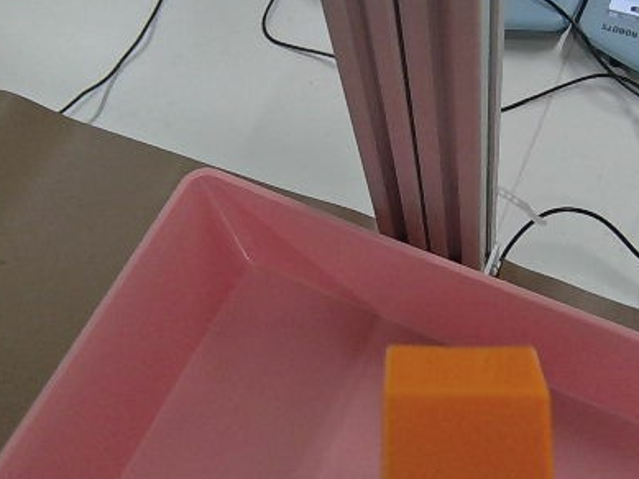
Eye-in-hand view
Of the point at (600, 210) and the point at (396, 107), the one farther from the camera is the point at (600, 210).
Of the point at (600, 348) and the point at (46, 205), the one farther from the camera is the point at (46, 205).
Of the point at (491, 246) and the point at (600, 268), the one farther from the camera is the point at (600, 268).
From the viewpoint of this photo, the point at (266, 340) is 468 mm away.
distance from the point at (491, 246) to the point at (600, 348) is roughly 101 mm
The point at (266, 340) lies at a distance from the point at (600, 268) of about 263 mm.
